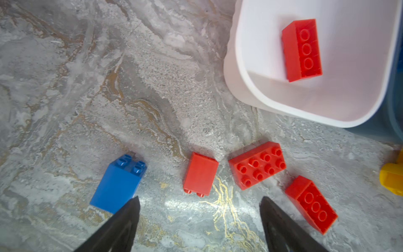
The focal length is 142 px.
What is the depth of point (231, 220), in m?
0.19
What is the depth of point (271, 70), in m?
0.19
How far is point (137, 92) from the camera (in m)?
0.16
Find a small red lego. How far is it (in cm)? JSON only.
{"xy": [200, 174], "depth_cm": 16.2}
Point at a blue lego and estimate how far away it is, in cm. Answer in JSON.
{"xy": [118, 185], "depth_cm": 13.3}
